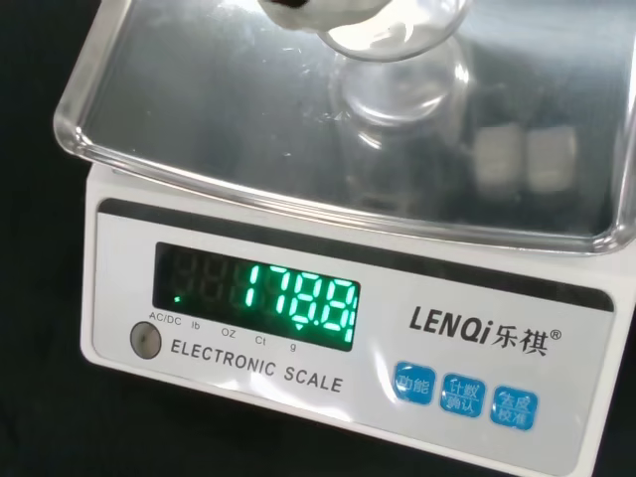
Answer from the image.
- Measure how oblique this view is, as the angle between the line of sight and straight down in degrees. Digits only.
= 20
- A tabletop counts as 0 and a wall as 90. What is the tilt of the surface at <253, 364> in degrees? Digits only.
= 28
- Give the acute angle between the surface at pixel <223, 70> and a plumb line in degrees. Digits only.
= 86
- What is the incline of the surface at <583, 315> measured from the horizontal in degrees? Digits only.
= 26
